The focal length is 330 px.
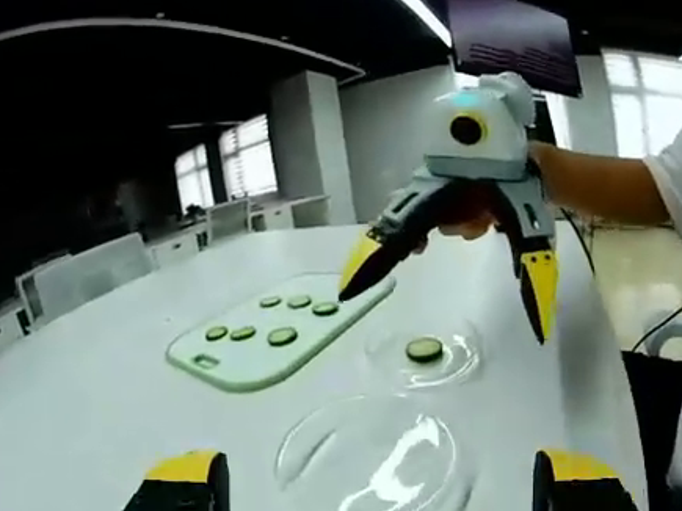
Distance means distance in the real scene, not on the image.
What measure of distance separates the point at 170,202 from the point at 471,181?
4.580 metres

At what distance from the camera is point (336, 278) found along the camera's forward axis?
0.518 metres

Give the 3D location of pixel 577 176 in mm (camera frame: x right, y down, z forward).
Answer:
(229, -87, 261)

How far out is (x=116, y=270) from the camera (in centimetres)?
94.6

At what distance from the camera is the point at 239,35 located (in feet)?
8.850

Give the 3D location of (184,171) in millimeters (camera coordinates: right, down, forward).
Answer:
(-2483, -1364, 4722)

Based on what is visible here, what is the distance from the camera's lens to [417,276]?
475 millimetres

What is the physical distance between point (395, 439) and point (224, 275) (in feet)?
2.012

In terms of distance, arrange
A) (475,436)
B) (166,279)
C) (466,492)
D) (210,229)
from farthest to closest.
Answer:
(210,229), (166,279), (475,436), (466,492)

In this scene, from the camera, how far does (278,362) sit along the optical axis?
291 millimetres

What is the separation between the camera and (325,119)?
454.1cm

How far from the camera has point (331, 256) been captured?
0.698 meters

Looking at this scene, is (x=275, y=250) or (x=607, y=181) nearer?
(x=607, y=181)

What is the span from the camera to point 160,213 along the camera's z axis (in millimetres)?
3925

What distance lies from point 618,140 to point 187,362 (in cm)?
517.8

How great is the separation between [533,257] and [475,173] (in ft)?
0.278

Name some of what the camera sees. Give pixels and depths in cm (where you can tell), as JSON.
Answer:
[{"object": "white table", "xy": [71, 414]}, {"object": "clear lid", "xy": [372, 467]}, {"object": "pale green tray", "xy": [278, 329], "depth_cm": 35.4}]

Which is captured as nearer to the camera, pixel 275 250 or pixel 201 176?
pixel 275 250
